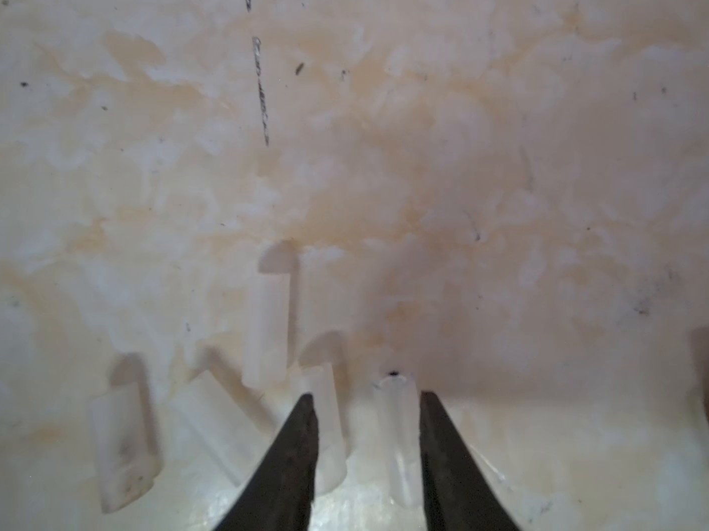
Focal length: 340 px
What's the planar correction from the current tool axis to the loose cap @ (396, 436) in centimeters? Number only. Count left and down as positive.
-1.0, 3.1
